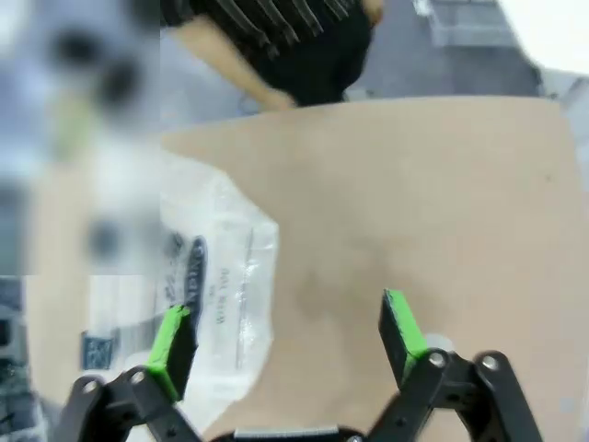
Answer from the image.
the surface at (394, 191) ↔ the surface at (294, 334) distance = 0.252 meters
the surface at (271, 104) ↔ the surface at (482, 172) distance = 0.457 meters
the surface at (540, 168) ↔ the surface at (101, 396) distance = 0.569 meters
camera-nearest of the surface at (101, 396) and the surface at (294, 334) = The surface at (101, 396)
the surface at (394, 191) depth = 0.465 meters
